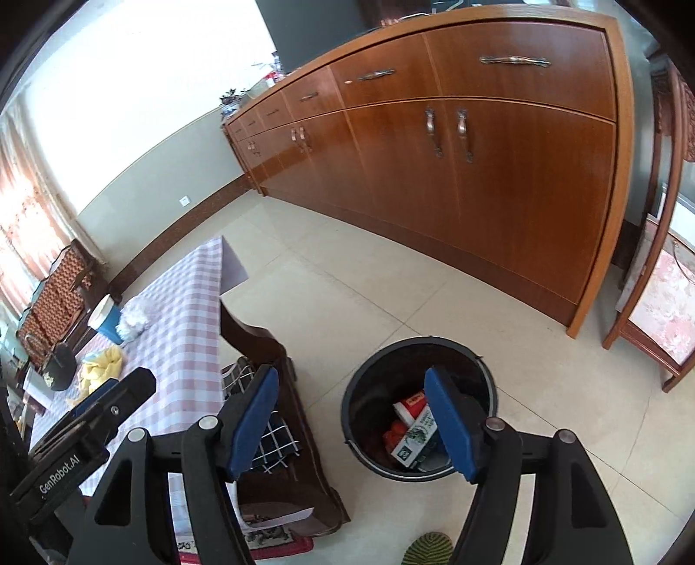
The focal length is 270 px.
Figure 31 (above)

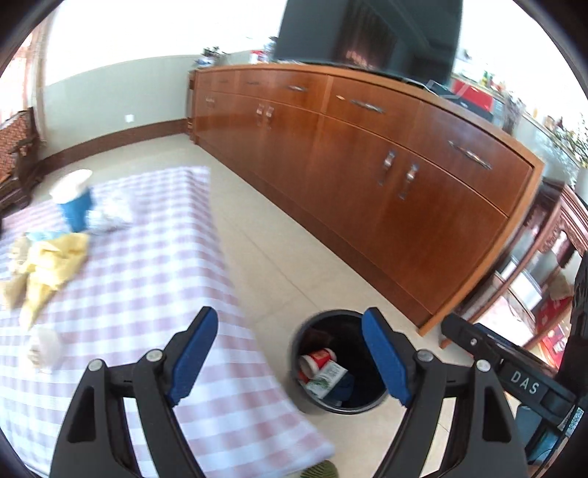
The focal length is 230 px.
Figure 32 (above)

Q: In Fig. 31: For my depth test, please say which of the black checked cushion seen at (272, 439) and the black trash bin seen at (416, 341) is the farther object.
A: black checked cushion
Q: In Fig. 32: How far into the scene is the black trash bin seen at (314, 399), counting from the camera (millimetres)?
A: 333
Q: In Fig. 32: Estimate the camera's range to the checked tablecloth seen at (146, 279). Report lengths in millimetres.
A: 214
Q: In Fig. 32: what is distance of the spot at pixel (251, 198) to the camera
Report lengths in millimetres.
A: 1265
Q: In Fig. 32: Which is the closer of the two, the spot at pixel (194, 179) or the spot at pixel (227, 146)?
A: spot at pixel (194, 179)
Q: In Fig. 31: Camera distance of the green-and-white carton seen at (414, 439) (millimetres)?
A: 460
